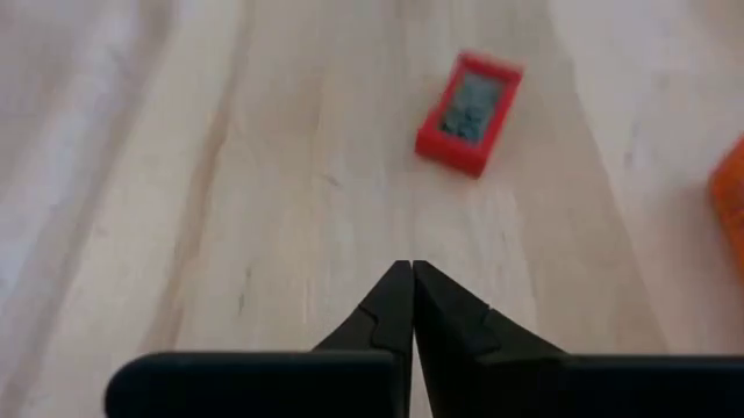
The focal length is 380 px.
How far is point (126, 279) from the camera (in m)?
0.168
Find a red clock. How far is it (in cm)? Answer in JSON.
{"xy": [458, 132], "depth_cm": 18.4}
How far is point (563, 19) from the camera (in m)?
0.238
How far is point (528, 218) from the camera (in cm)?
18.6
